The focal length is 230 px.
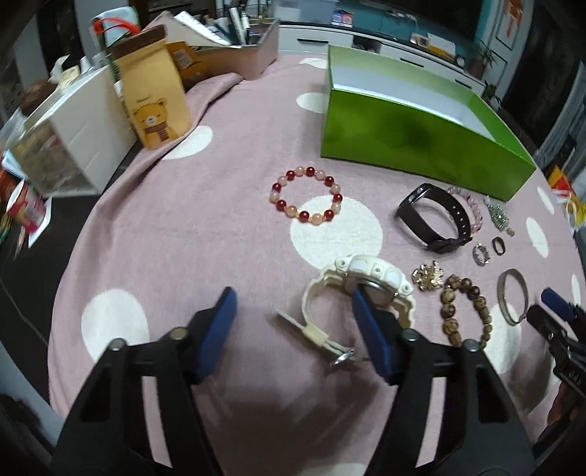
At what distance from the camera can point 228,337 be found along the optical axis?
0.125 meters

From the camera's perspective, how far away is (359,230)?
0.555ft

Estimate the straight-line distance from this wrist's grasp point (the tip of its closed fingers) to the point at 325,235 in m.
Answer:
0.054

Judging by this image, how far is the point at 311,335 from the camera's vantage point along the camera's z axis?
113 millimetres

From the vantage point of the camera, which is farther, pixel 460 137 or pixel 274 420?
pixel 460 137

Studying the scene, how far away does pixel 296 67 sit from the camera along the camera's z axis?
0.358 metres

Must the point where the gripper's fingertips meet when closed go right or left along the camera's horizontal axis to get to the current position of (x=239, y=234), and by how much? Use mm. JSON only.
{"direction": "left", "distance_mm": 39}

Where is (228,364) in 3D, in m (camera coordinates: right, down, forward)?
(-0.039, 0.080, 0.116)

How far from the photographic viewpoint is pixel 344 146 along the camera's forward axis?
19.4cm

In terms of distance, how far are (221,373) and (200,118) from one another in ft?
0.902

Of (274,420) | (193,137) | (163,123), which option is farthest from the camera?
(193,137)

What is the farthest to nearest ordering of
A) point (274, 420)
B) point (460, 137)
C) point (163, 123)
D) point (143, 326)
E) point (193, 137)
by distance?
point (193, 137) > point (163, 123) > point (460, 137) > point (143, 326) > point (274, 420)

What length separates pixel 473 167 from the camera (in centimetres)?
17.7

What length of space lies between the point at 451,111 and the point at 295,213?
13.63 inches

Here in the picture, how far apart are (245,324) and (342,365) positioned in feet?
0.217

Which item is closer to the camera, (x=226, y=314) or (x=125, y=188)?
(x=226, y=314)

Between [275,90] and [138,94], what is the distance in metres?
0.203

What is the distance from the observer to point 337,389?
110 mm

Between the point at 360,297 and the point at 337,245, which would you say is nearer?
the point at 360,297

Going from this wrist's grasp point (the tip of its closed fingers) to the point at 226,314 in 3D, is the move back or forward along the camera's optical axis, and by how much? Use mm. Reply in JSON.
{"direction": "back", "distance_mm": 28}

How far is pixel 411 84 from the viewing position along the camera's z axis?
26.8 centimetres

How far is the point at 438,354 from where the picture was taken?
0.216ft

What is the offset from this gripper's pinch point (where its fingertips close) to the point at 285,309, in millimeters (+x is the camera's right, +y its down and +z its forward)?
(-5, 14, 6)

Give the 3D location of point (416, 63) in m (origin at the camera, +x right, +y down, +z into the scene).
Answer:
(1.038, -1.413, 1.260)

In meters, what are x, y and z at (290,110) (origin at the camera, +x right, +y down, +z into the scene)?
(-0.003, -0.155, 0.257)

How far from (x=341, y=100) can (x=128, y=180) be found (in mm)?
204

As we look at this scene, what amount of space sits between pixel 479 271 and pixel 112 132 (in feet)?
1.343
